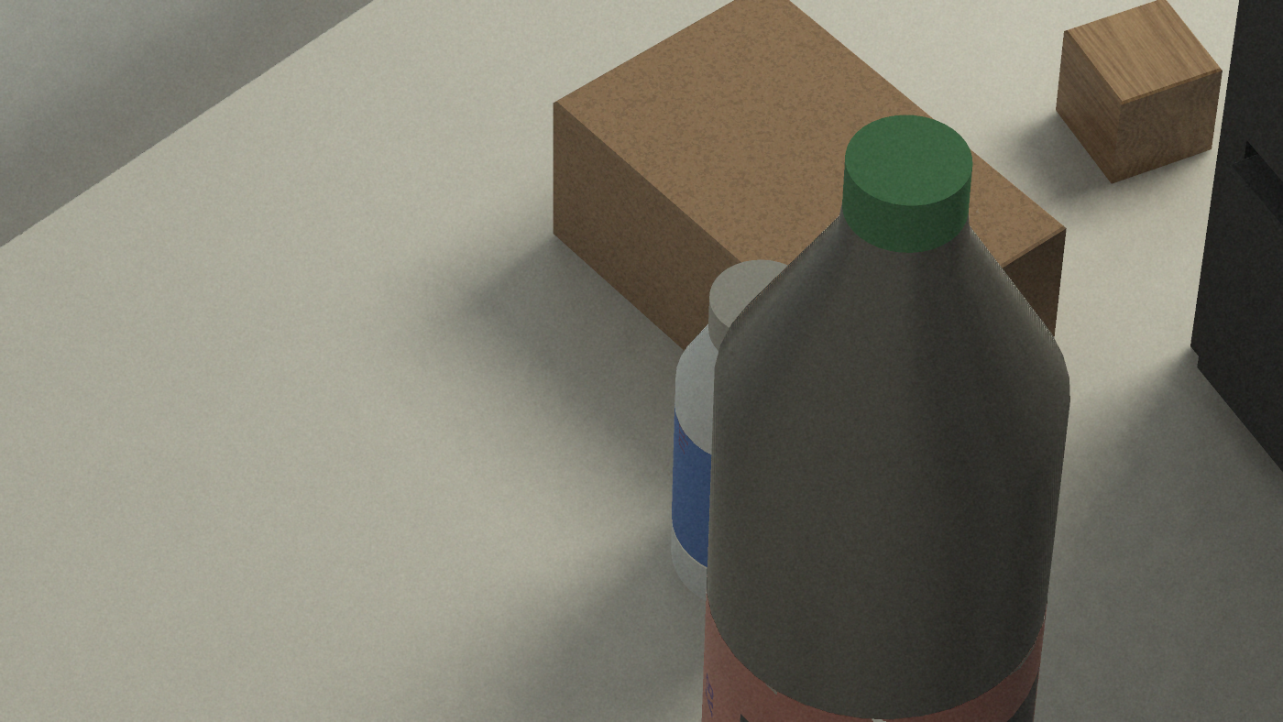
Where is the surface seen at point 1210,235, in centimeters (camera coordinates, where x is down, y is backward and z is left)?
(-3.8, -149.9, -17.3)

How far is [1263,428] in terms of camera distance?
1.486m

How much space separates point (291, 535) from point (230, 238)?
12.6cm

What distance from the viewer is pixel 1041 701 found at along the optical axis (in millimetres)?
1442

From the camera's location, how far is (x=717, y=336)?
1.398m

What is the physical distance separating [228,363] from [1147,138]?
0.303m

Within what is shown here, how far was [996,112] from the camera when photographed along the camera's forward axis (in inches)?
63.29

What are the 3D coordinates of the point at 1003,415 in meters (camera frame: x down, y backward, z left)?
(0.013, -1.184, -0.087)

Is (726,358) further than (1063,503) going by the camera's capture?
No

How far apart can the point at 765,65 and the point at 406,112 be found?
13.5 centimetres

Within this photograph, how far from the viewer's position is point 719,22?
154.8 centimetres

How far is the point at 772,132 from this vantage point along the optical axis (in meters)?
1.515

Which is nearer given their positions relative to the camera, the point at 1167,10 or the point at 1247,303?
the point at 1247,303

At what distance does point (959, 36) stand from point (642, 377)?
186 mm

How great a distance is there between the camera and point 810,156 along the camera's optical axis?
1508 millimetres

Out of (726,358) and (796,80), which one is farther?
(796,80)

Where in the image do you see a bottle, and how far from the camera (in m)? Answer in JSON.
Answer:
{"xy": [884, 464], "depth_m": 1.178}

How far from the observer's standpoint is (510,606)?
4.804 ft
